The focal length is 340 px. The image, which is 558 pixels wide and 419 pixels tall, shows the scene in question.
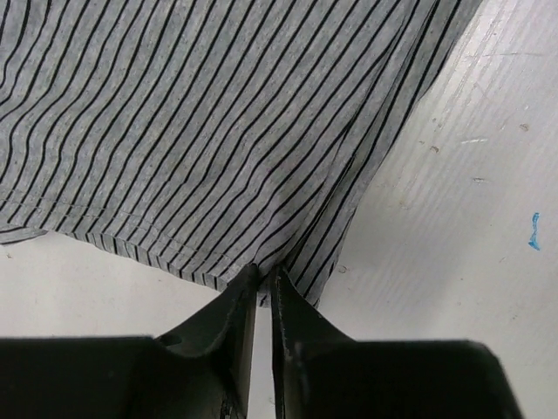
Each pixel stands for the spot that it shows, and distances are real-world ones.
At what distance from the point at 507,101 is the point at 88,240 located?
191 mm

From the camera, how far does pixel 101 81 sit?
0.469ft

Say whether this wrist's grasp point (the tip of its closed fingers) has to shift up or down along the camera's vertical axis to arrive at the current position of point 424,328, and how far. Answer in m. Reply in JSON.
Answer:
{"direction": "down", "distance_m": 0.029}

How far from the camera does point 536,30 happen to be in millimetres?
112

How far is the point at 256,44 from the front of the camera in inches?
5.06

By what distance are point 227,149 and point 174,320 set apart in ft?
0.322

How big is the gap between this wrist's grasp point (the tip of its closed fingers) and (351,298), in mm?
43

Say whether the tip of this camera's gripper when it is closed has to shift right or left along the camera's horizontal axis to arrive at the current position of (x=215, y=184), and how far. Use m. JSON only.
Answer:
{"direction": "left", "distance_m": 0.022}

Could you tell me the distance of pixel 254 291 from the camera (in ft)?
0.415

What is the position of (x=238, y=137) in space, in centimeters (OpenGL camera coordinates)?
(-1.9, 3.1, -14.1)

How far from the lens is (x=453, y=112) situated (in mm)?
124

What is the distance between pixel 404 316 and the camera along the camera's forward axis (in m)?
0.154

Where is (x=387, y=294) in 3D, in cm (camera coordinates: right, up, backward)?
(4.6, -3.7, -15.2)

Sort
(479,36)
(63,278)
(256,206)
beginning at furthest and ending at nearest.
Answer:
(63,278)
(256,206)
(479,36)

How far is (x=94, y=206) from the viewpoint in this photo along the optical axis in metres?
0.161

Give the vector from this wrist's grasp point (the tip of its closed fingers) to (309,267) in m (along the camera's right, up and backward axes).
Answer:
(0.020, 0.000, -0.005)

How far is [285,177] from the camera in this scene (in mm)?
140

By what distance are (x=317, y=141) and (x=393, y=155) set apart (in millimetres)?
30

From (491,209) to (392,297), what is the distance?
0.054 meters

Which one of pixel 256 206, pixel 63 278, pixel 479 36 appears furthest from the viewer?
pixel 63 278

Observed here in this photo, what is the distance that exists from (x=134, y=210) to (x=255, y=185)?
6.1 centimetres

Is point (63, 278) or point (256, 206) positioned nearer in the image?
point (256, 206)

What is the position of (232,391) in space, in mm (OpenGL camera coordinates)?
(-11, -37, -70)

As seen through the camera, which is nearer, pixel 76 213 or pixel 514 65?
pixel 514 65

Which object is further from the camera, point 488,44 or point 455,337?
point 455,337

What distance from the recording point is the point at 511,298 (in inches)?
5.58
